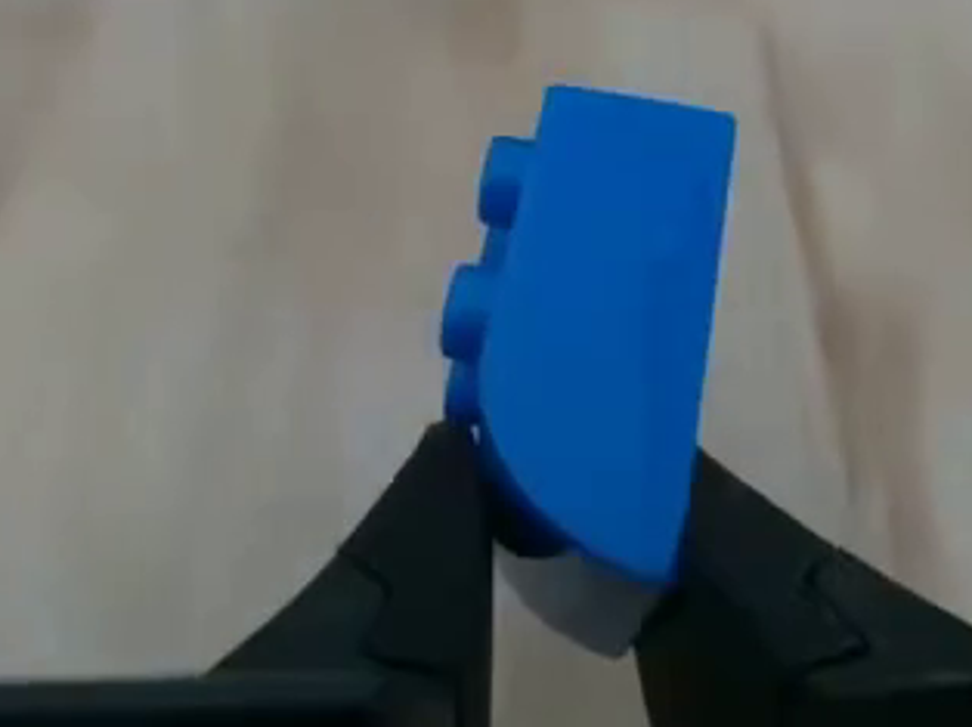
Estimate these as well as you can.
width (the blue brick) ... 2.5 centimetres.
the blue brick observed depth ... 9.3 centimetres.
